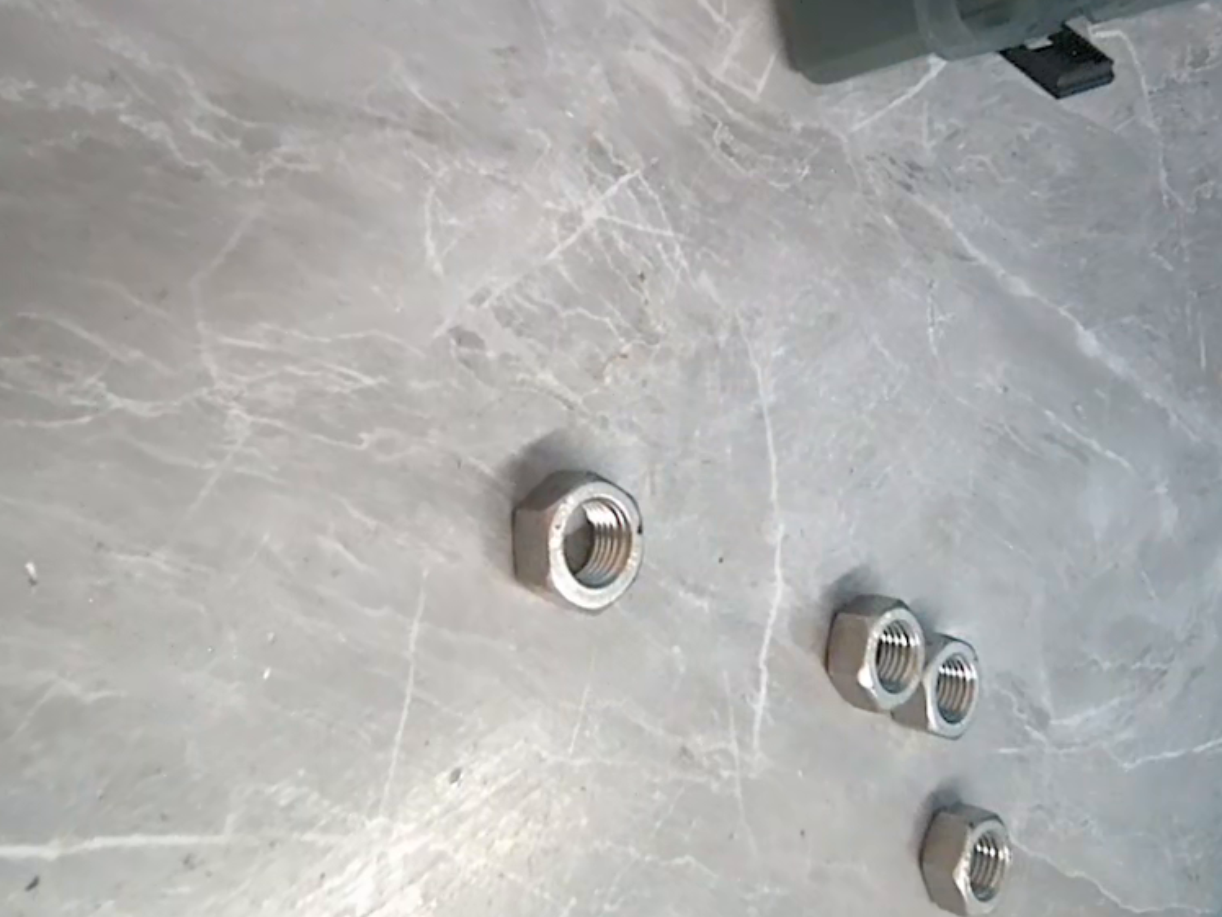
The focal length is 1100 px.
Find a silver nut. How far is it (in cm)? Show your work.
Position in the image: (572, 523)
Edge pixels: (516, 507), (637, 568)
Size in pixels = √((637 - 516)² + (568 - 507)²) = 136 px
Real size ≈ 2.7 cm
Depth = focal length · real size / size in pixels = 1100 · 2.7 / 136 = 21.8 cm
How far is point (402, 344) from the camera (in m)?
0.203
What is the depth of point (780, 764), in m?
0.259
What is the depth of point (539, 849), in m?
0.216
